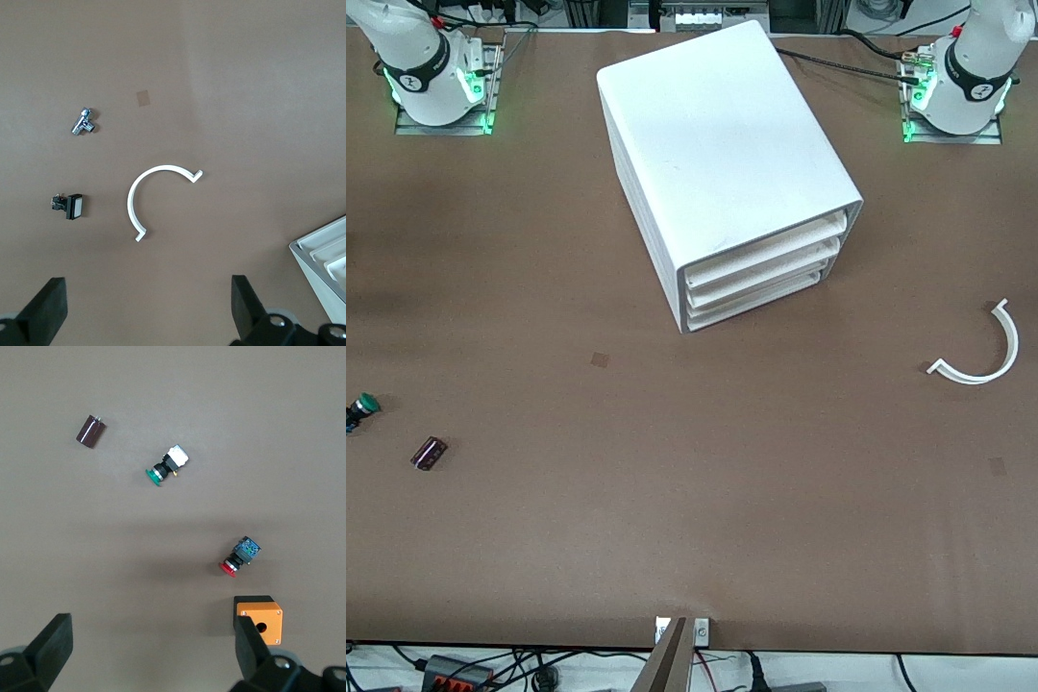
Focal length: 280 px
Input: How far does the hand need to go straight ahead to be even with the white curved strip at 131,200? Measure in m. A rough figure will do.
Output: 0.42
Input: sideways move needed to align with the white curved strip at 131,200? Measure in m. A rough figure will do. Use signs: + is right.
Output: -0.07
